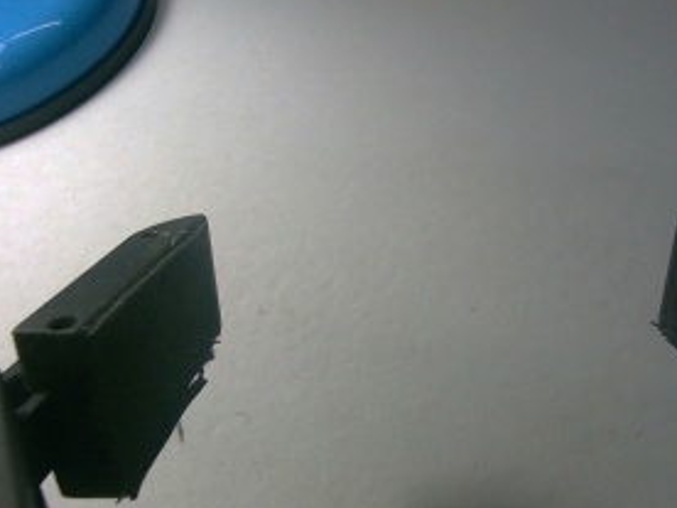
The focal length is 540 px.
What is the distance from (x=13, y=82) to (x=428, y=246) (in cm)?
14.6

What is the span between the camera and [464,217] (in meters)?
0.150

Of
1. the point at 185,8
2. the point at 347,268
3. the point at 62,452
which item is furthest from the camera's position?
the point at 185,8

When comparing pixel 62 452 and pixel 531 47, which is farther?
pixel 531 47

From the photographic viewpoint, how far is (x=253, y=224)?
159 millimetres

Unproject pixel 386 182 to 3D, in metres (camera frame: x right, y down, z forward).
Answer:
(0.015, -0.022, 0.160)

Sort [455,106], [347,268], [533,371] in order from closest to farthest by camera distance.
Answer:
[533,371] < [347,268] < [455,106]

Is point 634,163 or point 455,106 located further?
point 455,106

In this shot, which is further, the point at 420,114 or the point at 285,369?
the point at 420,114

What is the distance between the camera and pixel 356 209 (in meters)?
0.156

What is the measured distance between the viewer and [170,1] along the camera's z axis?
226 mm

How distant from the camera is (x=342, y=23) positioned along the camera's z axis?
0.669 feet

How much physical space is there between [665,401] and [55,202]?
180 millimetres

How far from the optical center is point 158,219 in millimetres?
165

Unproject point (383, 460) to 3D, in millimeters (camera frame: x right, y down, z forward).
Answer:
(10, 46, 119)

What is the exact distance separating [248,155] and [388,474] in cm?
10.5

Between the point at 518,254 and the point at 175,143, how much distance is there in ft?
0.380

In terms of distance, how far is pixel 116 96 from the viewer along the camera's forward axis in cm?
19.8

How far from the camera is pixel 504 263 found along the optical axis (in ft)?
0.459

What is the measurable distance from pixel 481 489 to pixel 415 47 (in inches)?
5.85

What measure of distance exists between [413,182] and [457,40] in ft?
0.224

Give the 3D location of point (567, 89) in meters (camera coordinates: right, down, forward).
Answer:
(0.077, -0.055, 0.170)

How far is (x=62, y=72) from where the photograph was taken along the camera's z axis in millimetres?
192
